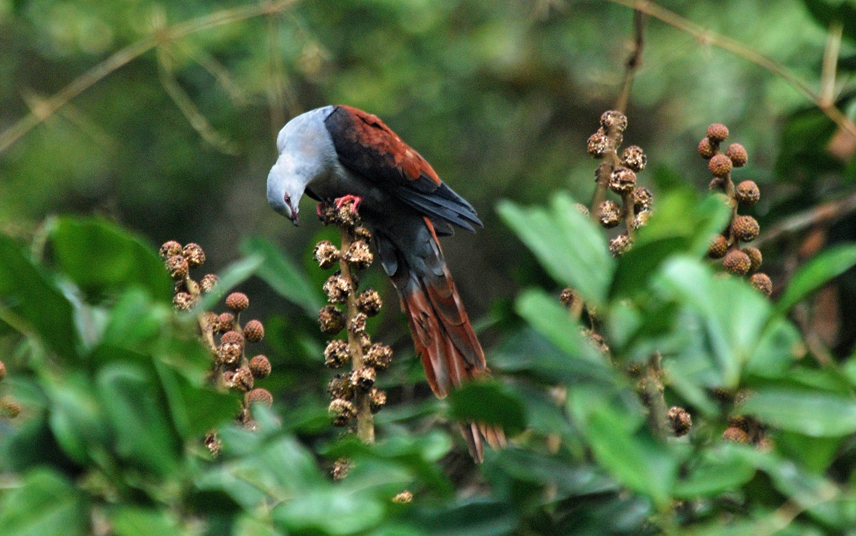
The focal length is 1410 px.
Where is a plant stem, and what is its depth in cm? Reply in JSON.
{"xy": [356, 349], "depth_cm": 169.9}
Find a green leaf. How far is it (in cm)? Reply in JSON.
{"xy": [720, 311], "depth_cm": 121.9}
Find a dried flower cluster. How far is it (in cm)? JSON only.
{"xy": [352, 319], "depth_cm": 170.6}
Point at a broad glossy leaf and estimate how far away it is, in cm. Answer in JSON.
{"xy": [107, 259], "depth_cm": 130.5}
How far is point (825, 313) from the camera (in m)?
2.452
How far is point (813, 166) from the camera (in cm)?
232.6
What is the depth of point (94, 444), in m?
1.206
